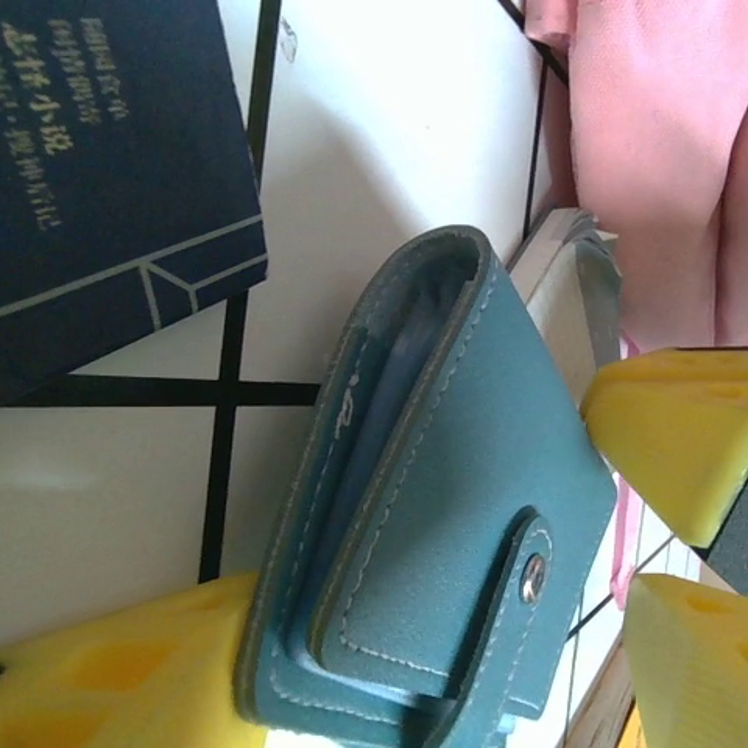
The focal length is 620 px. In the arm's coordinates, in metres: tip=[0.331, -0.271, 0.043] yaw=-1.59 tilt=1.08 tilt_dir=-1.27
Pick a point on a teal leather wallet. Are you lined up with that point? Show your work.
Teal leather wallet: pixel (449, 515)
Where the gripper would land if it went straight down: (440, 597)
Offset right in the image: about 0.003 m
Offset up in the image: about 0.013 m
Image right, in the arm's axes = (cos(yaw), sin(yaw)) = (cos(-1.59), sin(-1.59)) = (-0.019, -1.000)
Image up, in the arm's axes = (-sin(yaw), cos(yaw)) = (1.000, -0.019)
Move = offset right * image right + offset up * image up = 0.003 * (-0.019, -1.000) + 0.013 * (1.000, -0.019) = (0.013, -0.003) m
Target = tip + move = (0.331, -0.271) + (0.013, -0.003) = (0.344, -0.274) m
Length of the move = sqrt(0.013^2 + (-0.003)^2) = 0.013 m
Lined up (within 0.02 m)? 0.013 < 0.02, so yes
